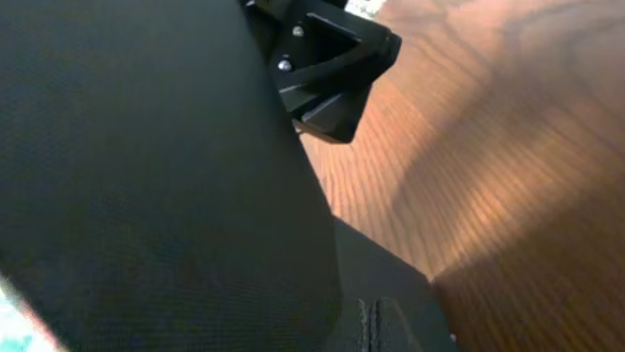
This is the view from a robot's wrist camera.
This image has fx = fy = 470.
is the camera less than 17 cm away from the surface at column 408, row 294
Reply YES or NO. Answer: NO
The surface at column 553, row 176 — depth in cm? Answer: Approximately 25.7 cm
Find the depth of the surface at column 414, row 296. Use cm. Answer: Approximately 26.1 cm
In terms of depth, which comes first from the camera: the surface at column 494, row 178 or the surface at column 551, row 186? Answer: The surface at column 551, row 186
Give the depth of the surface at column 295, row 29 relative to the camera. Use cm. Answer: Approximately 25.9 cm
Please compute the straight-line distance between the surface at column 408, row 294 and the surface at column 494, row 178. Use cm. Answer: Approximately 10.2 cm
Range to the surface at column 297, row 123 in cm? Answer: Approximately 28.4 cm
Calculate the distance from the surface at column 553, row 176 to the surface at column 295, row 29. Use cm. Answer: Approximately 16.8 cm
